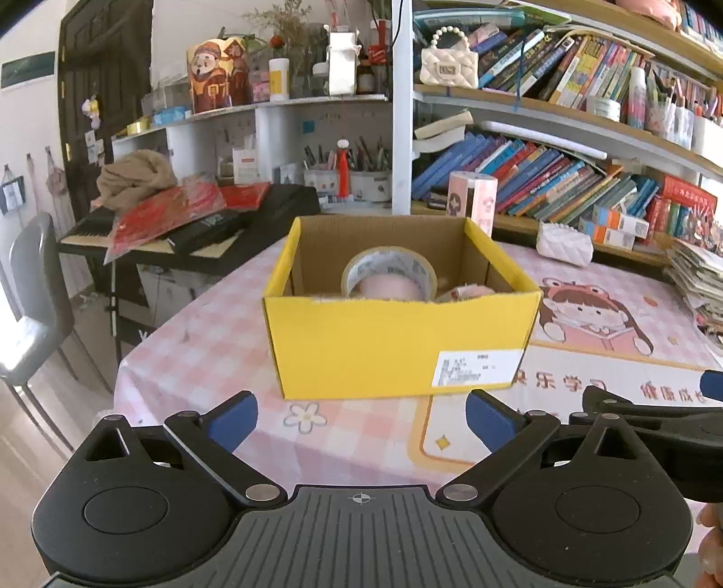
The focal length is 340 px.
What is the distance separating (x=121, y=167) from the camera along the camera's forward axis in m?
0.86

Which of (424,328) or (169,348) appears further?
(169,348)

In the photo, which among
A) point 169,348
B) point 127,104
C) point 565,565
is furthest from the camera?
point 127,104

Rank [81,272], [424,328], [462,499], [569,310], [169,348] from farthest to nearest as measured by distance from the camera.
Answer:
[81,272]
[569,310]
[169,348]
[424,328]
[462,499]

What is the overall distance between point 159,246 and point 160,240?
0.092 ft

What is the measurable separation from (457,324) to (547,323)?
24.7 cm

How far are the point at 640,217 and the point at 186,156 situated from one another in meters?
1.44

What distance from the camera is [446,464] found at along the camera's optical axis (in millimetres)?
263

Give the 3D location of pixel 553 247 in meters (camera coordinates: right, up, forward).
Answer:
(0.390, 0.133, 0.606)

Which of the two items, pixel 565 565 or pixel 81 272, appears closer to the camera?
pixel 565 565

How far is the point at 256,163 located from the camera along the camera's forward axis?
35.46 inches

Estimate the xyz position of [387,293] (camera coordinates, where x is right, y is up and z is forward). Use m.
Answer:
(0.023, 0.019, 0.340)

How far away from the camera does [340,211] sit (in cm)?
87.5

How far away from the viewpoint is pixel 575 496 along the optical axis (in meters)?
0.05

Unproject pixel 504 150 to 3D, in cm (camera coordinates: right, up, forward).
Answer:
(32.9, 37.9, 67.7)

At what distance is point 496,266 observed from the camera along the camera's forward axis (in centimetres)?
35.6

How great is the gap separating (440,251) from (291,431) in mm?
316

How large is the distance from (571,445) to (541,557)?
5.2cm

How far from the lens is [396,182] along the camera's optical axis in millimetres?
723

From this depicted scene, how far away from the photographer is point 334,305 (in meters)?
0.26

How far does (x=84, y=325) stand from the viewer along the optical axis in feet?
5.41

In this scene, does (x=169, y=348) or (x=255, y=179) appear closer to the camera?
(x=169, y=348)
